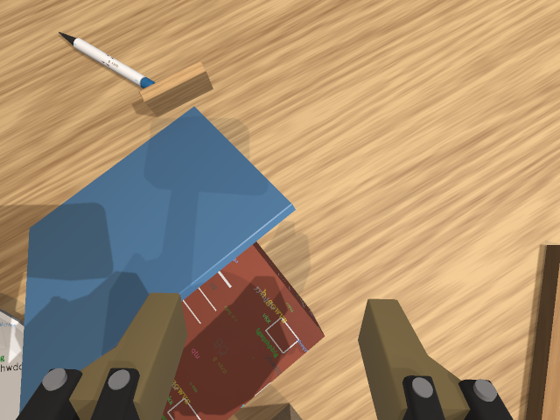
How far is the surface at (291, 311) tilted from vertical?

about 90 degrees

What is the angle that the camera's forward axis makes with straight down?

about 7 degrees

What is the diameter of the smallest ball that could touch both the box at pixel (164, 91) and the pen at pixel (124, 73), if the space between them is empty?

about 0.011 m

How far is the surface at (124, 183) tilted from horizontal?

about 37 degrees

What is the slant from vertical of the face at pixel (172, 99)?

about 0 degrees

